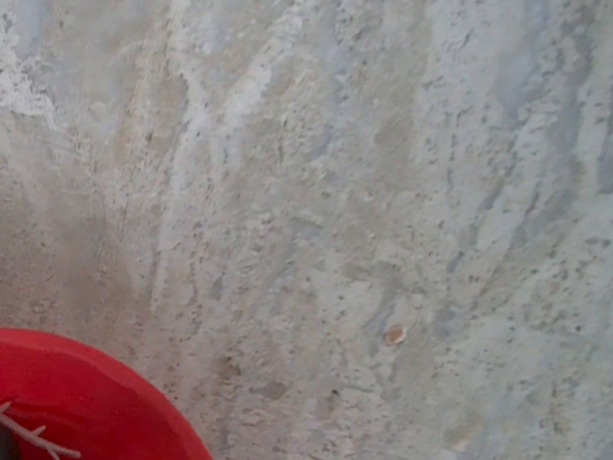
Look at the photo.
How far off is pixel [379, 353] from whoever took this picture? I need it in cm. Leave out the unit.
18
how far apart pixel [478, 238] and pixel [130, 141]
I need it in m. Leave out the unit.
0.10
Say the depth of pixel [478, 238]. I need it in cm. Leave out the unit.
19
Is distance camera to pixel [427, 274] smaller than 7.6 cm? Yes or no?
no
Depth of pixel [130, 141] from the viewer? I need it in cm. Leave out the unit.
18
